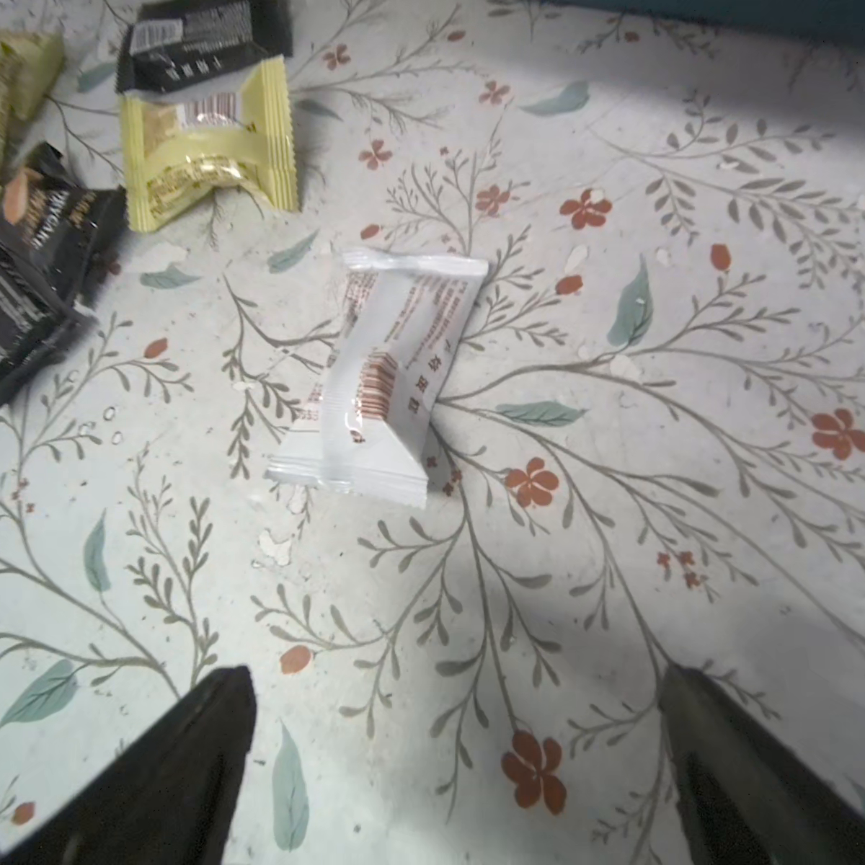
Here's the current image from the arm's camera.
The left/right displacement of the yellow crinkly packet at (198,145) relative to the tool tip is 4.1 inches left.
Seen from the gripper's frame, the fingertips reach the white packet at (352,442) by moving 1.3 inches left, 0.7 inches up and 2.6 inches forward.
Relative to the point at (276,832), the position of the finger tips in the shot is higher.
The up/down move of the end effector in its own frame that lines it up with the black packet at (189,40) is 5.4 inches up.
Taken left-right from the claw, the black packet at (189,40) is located 5.2 inches left.
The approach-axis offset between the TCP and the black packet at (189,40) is 8.7 inches.
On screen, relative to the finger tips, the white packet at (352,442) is higher.
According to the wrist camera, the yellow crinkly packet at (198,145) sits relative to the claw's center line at 3.7 inches up.
